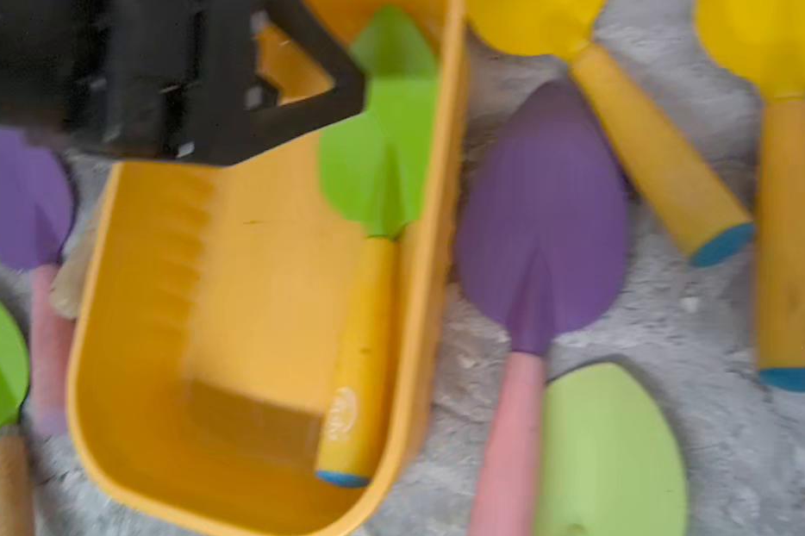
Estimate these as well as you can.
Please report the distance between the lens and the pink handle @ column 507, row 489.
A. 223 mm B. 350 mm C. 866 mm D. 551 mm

A

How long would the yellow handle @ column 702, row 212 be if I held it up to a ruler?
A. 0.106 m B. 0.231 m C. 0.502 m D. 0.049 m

A

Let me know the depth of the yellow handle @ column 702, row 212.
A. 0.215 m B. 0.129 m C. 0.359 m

A

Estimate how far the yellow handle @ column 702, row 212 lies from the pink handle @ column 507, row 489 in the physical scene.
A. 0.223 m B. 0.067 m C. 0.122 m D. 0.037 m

C

